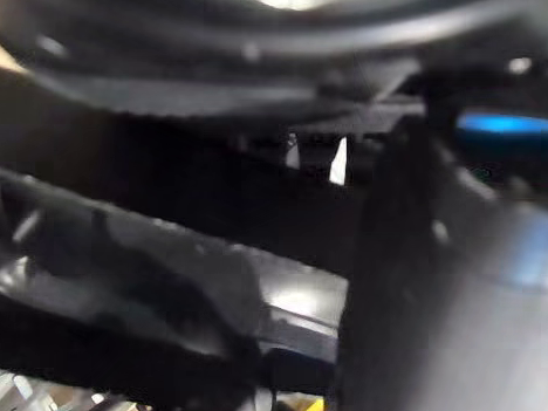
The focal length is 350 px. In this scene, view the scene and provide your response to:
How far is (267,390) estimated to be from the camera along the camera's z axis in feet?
0.463

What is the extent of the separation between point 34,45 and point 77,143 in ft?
0.113

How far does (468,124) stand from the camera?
4.8 centimetres

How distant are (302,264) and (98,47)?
5.7 cm

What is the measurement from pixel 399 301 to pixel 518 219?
0.072ft

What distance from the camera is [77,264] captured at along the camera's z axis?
136 millimetres

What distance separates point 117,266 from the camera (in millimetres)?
134

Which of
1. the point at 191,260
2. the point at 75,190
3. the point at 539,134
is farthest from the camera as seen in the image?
the point at 191,260

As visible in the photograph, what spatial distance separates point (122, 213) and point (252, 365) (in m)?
0.095

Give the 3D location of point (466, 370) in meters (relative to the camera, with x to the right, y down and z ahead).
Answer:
(0.027, 0.023, 0.048)

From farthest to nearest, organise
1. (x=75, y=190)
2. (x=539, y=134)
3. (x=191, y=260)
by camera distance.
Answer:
1. (x=191, y=260)
2. (x=75, y=190)
3. (x=539, y=134)

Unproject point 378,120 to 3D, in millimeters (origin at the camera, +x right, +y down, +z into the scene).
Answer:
(18, -15, 60)

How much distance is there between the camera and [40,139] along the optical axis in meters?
0.082

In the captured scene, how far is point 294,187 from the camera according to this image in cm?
9.3

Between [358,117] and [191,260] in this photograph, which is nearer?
[358,117]

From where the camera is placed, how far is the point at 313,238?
0.084m

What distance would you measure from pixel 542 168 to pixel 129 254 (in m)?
0.126

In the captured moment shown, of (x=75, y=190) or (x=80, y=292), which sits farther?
(x=80, y=292)

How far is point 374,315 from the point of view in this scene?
0.061 meters

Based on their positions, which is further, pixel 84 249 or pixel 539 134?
pixel 84 249

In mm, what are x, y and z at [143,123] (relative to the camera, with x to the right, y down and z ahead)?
(-33, -21, 90)

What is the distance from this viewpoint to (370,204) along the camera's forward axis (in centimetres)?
6.9

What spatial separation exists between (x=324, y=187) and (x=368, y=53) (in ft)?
0.168
